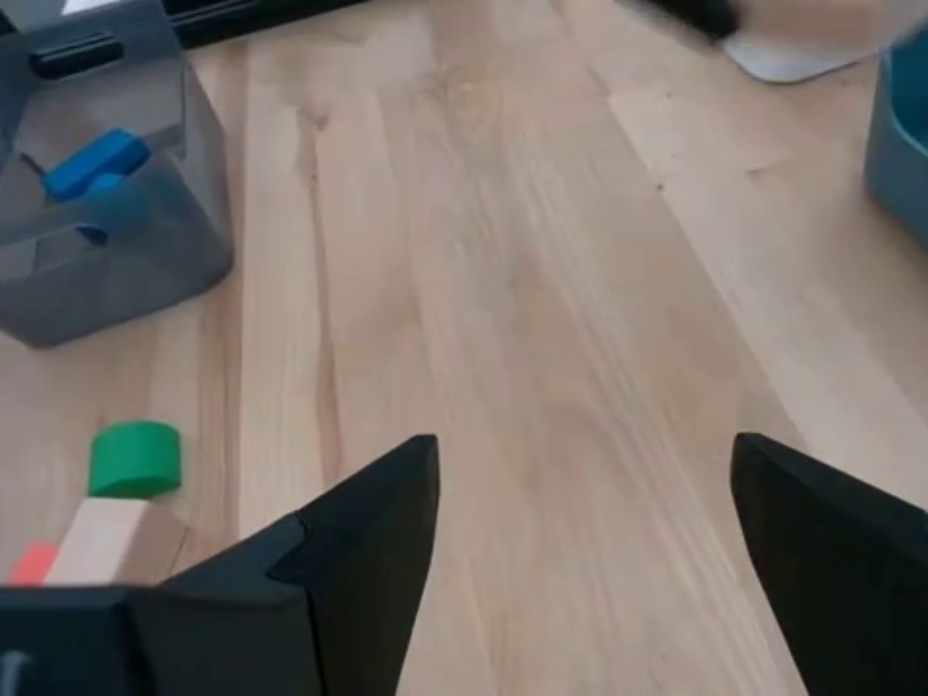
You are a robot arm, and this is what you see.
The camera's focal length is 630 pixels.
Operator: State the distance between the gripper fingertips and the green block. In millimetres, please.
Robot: 239
